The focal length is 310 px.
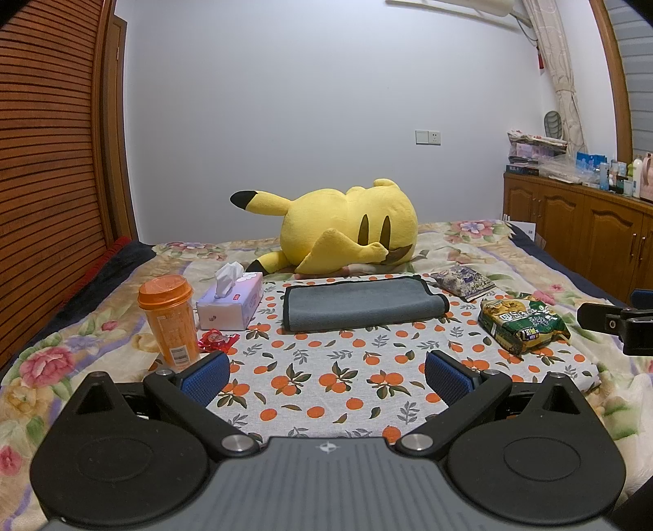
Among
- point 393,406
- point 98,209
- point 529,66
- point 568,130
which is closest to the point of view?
point 393,406

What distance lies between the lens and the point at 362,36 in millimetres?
1442

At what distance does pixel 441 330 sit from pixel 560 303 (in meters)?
0.377

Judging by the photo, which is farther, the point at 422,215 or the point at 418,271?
the point at 422,215

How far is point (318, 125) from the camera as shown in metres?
1.663

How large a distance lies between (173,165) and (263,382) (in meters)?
1.814

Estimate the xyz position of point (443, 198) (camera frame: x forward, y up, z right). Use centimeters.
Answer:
(187.2, 56.4, 76.3)

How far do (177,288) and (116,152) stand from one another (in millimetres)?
1805

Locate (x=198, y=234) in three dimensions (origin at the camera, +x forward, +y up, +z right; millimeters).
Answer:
(1869, 321, -870)

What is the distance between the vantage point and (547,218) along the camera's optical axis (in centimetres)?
142.4

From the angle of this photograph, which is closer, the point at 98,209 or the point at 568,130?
the point at 98,209

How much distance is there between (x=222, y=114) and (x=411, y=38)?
132.2cm

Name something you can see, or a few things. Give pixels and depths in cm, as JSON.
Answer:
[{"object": "green snack pack", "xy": [523, 323], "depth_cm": 42.3}, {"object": "grey towel", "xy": [361, 304], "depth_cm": 57.4}, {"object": "yellow plush toy", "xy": [347, 233], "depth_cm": 80.1}, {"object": "orange-print cloth", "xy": [327, 380], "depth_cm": 40.1}, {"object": "orange cup", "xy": [169, 321], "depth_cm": 37.0}]

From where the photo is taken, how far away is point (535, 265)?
80.8 cm

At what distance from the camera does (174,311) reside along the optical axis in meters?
0.369

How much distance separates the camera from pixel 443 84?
157.4 centimetres

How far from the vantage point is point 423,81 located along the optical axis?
1.566 meters

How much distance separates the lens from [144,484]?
4.0 cm
